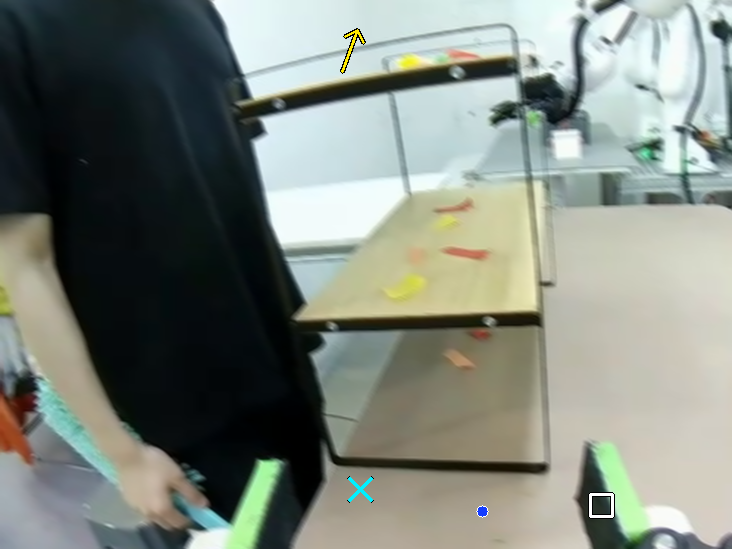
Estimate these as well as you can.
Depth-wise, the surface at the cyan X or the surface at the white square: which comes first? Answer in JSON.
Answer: {"value": "surface at the white square"}
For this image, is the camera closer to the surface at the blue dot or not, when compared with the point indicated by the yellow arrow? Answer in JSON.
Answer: {"value": true}
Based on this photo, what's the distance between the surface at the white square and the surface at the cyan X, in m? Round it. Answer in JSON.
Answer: {"value_m": 0.4}
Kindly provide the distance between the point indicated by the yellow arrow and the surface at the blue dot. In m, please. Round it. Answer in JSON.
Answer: {"value_m": 3.3}
